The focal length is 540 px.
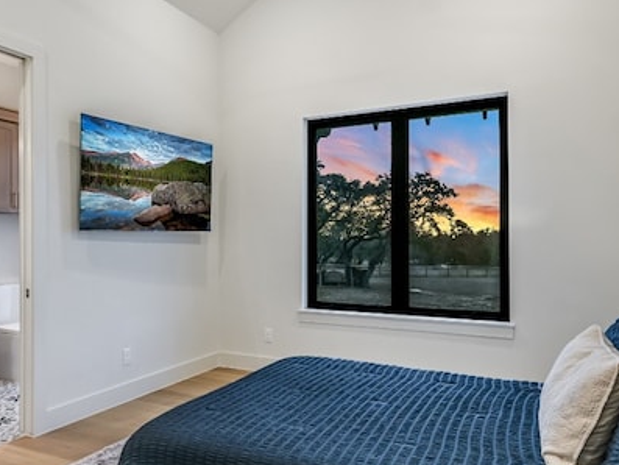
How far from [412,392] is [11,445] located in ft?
7.50

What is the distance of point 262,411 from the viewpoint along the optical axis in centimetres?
202

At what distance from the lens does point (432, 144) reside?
410cm

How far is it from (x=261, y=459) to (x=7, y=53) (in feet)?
8.84

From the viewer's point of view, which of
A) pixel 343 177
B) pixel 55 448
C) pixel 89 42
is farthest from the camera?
pixel 343 177

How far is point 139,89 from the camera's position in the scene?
3.88 metres

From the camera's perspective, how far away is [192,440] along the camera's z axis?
1.75 m

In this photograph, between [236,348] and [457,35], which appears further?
[236,348]

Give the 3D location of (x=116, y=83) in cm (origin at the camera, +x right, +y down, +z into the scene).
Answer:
(-134, -103, 368)

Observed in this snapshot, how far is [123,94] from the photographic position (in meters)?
3.74

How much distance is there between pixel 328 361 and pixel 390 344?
133 centimetres

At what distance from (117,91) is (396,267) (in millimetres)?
2423

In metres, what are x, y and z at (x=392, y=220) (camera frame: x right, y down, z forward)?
(0.65, -0.09, 4.23)

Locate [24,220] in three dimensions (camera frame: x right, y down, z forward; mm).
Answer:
(-1676, -67, 3091)

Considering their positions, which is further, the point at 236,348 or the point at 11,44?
the point at 236,348

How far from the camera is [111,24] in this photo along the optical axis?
3.64 meters

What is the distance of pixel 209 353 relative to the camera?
4.61 m

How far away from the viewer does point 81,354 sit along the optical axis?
135 inches

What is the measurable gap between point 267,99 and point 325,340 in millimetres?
2076

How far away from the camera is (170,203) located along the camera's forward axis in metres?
4.03

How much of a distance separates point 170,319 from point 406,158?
2227 millimetres

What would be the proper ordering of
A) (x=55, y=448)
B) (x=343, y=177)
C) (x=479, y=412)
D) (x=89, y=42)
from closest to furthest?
1. (x=479, y=412)
2. (x=55, y=448)
3. (x=89, y=42)
4. (x=343, y=177)

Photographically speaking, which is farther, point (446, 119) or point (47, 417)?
point (446, 119)
